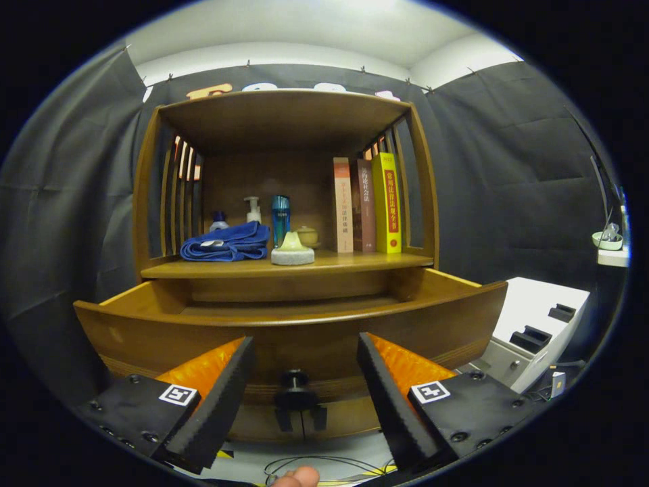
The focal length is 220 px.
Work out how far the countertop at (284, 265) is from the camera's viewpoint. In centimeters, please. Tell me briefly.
That's 37.7 centimeters.

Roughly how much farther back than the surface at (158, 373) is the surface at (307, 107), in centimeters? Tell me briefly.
Roughly 28.9 centimeters farther from the camera.

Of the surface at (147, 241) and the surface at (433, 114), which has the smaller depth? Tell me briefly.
The surface at (147, 241) is nearer the lens.

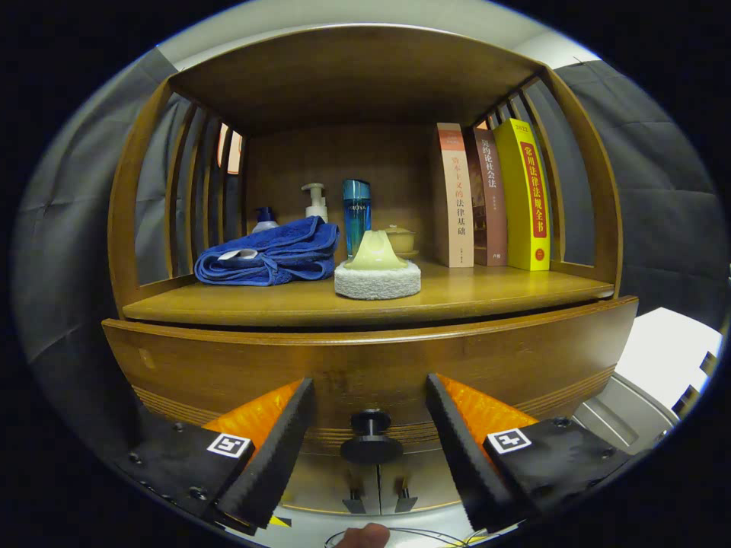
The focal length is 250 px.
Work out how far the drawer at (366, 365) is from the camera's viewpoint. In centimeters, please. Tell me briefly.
That's 14.1 centimeters.

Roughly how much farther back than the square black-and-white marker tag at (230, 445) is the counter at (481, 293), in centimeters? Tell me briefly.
Roughly 14.9 centimeters farther from the camera.

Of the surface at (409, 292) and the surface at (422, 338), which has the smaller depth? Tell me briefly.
The surface at (422, 338) is nearer the lens.

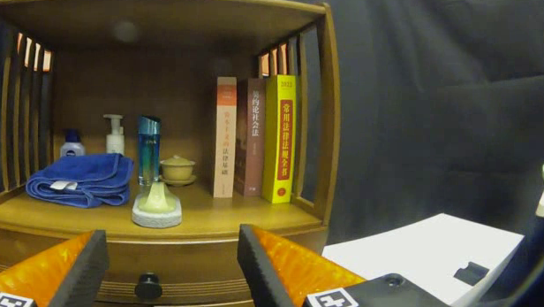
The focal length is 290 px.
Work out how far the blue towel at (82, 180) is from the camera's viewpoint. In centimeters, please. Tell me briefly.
That's 44.1 centimeters.

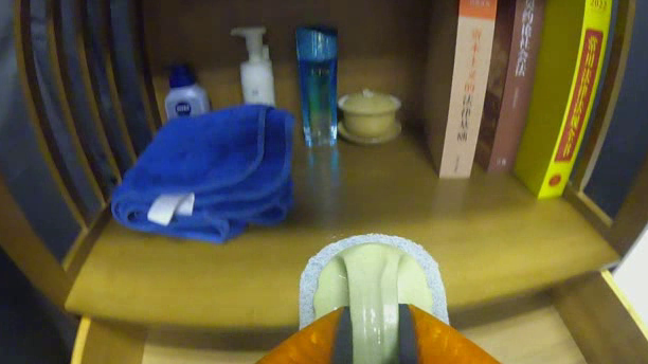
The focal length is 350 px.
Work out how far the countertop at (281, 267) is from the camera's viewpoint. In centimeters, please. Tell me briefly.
That's 29.9 centimeters.

